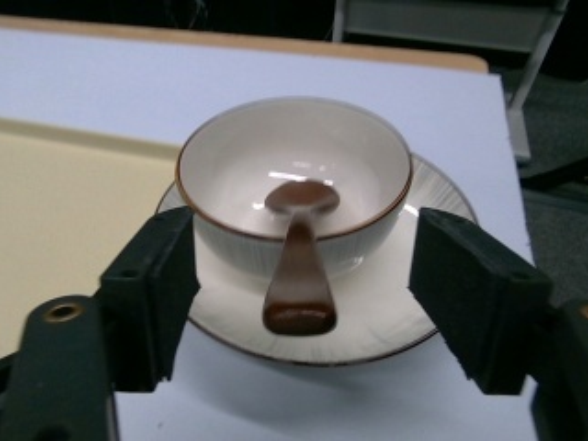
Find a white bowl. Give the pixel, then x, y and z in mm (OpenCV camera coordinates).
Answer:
(294, 173), at (0, -28, 242)

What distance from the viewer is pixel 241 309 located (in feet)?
0.674

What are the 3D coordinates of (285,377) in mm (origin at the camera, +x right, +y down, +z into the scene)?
(-4, 76, 191)

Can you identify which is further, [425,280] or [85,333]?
[425,280]

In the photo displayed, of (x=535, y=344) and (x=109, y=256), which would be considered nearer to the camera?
(x=535, y=344)

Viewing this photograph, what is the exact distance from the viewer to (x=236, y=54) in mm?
468

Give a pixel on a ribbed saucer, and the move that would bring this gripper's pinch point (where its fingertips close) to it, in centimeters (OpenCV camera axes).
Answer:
(394, 313), offset (4.9, 3.9, 9.3)

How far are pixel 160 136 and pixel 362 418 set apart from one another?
0.273 m

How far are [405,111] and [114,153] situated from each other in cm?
25.9

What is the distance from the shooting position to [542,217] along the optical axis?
1241 millimetres

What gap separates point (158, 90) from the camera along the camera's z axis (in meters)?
0.404

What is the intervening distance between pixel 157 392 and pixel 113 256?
3.71 inches

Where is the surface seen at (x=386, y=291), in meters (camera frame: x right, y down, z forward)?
(0.050, 0.039, 0.221)

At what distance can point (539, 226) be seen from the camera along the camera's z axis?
1.217m

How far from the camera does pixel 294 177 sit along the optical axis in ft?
0.792

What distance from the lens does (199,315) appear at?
0.185m

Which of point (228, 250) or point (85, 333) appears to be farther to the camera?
point (228, 250)

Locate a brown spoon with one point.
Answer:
[298,267]

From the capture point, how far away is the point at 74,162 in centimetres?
31.1

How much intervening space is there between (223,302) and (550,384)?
0.159 m
